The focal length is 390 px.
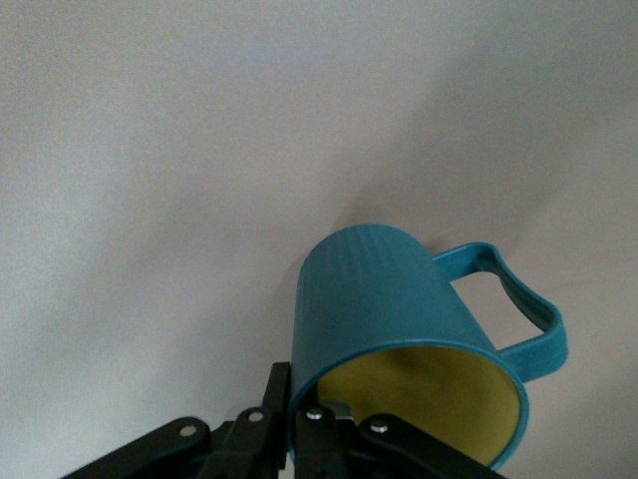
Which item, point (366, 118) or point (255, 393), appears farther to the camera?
point (255, 393)

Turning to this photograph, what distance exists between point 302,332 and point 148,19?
179mm

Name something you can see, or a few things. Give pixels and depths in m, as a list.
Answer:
- cup [399, 309]: 0.136 m

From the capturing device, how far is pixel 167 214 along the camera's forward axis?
242mm

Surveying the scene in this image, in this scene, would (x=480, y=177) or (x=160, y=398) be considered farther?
(x=160, y=398)

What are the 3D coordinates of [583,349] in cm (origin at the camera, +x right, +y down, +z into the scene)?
(20.3, 8.4, 29.5)

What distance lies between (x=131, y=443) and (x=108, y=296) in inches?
7.38

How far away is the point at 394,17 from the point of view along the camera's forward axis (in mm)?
203

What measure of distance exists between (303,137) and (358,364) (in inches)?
5.21

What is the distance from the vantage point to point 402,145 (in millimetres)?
231

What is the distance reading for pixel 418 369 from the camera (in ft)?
0.657

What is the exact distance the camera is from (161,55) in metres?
0.206

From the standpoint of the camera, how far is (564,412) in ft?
1.055

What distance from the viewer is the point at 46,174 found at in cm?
23.0

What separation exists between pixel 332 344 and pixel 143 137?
0.557ft

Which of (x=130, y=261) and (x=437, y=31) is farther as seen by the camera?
(x=130, y=261)

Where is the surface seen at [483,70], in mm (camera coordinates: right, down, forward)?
(91, -96, 214)

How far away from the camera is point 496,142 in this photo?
23.1 centimetres
